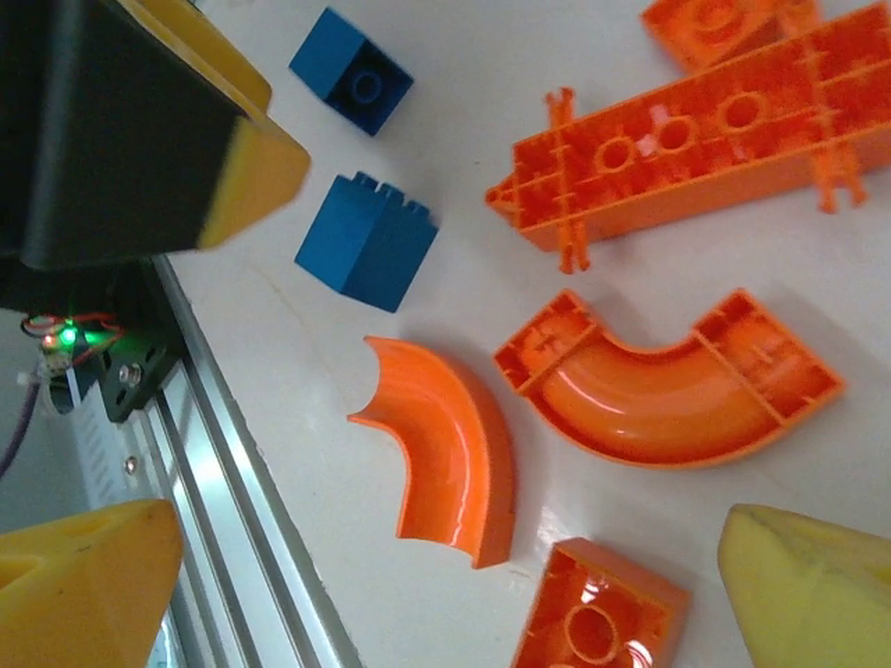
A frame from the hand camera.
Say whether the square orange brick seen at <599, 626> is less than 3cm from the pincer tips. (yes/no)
no
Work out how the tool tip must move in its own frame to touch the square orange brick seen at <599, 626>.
right: 3.8cm, down: 5.5cm and forward: 2.0cm
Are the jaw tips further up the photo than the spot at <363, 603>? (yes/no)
yes
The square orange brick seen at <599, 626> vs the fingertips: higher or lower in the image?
lower
